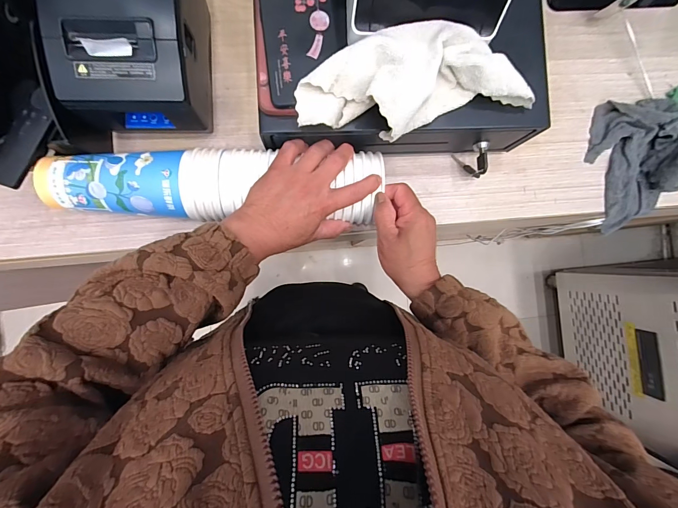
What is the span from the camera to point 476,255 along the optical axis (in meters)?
1.387

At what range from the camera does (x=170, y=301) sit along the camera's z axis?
0.277 m

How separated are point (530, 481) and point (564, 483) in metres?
0.024

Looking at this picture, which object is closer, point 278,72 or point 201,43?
point 278,72

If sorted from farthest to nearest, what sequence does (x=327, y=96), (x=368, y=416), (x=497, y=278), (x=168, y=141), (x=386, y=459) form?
(x=497, y=278) > (x=168, y=141) > (x=327, y=96) > (x=368, y=416) > (x=386, y=459)

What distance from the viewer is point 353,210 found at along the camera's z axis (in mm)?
389

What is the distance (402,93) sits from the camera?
0.321 metres

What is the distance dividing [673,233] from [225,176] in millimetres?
2030

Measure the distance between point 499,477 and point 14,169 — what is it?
1.661 feet

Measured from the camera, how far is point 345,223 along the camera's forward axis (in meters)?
0.400

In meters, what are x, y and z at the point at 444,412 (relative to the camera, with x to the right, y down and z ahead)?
(0.060, 0.090, 0.189)

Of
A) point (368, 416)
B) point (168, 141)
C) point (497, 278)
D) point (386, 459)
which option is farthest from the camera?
point (497, 278)

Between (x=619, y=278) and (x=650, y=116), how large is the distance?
0.760 m

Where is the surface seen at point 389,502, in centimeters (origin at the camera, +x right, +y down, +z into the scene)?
(2.4, 11.9, 15.9)

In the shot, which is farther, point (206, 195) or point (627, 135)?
point (627, 135)

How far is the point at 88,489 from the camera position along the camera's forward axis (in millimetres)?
163

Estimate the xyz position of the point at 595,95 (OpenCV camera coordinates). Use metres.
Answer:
(0.386, -0.239, 0.500)

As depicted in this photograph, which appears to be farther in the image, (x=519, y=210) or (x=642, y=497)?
(x=519, y=210)

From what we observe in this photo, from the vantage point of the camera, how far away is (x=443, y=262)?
4.473 ft

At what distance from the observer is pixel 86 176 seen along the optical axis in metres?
0.357

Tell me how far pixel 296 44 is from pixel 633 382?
4.267 ft

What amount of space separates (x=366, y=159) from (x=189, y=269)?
0.735 feet

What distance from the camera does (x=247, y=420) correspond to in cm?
17.2
